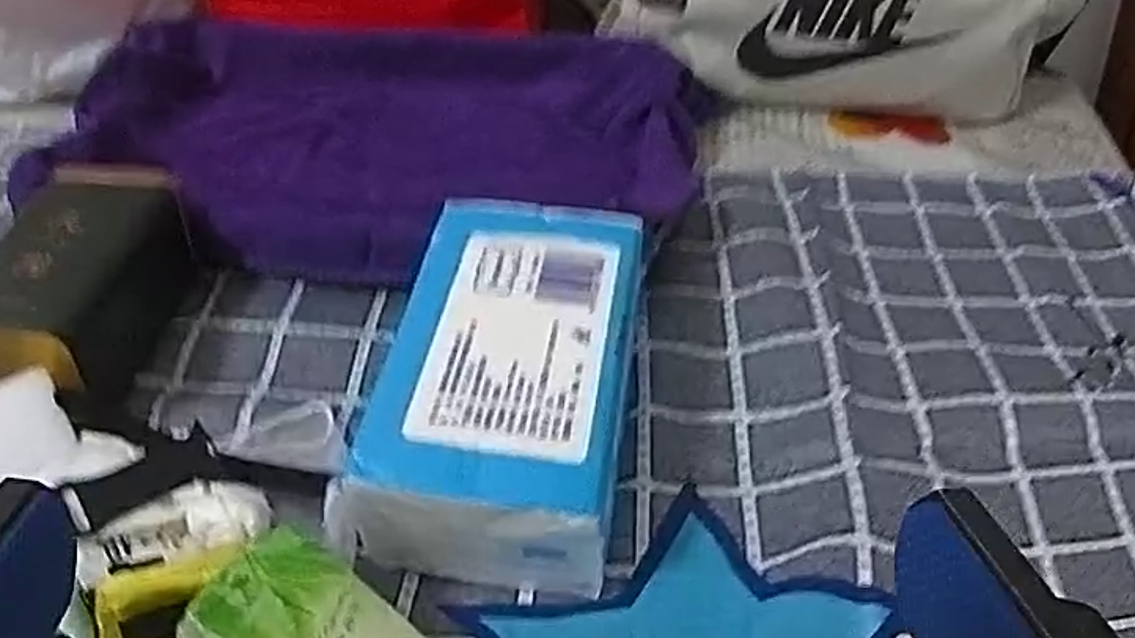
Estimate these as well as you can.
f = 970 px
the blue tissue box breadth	90 millimetres
